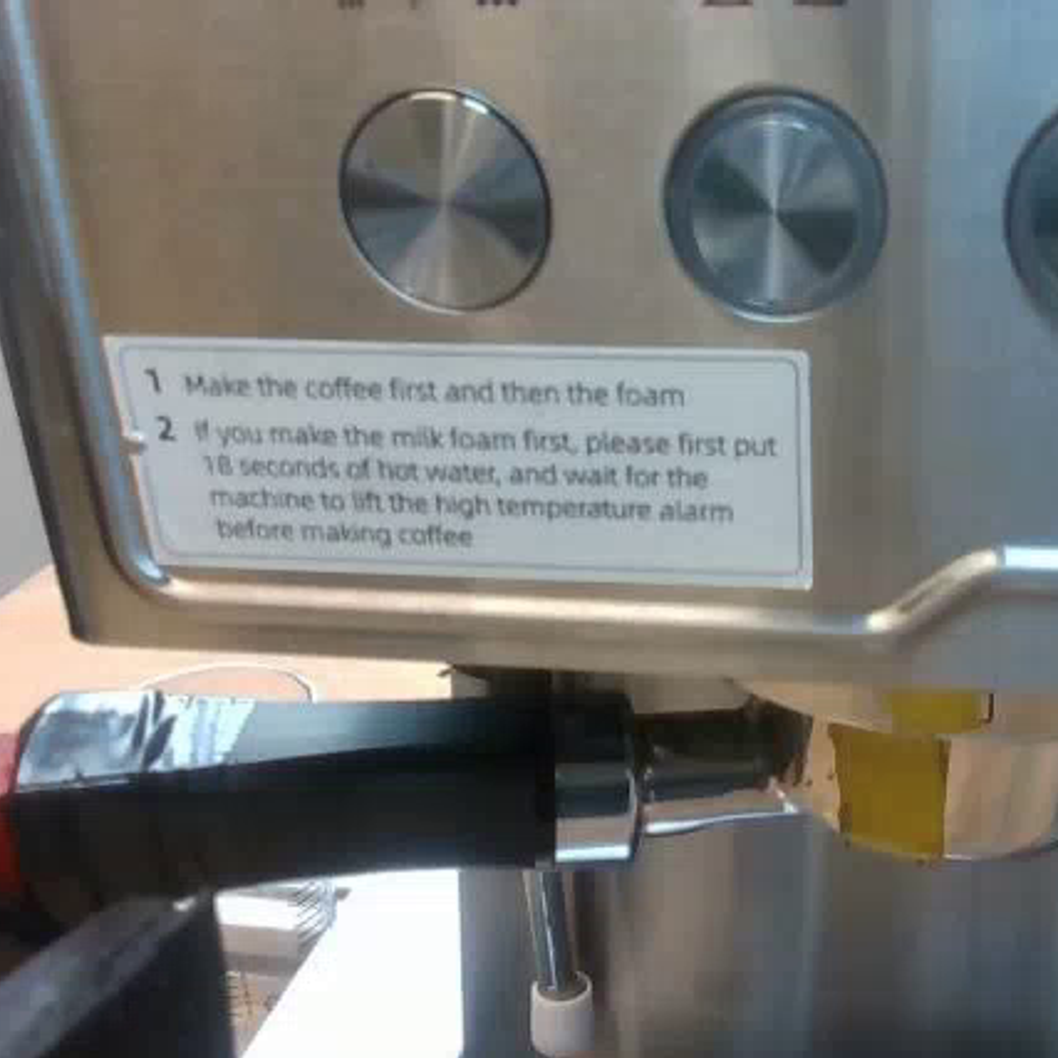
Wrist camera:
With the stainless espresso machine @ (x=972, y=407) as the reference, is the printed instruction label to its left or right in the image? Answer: left
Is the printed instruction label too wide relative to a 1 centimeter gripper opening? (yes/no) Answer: Yes.
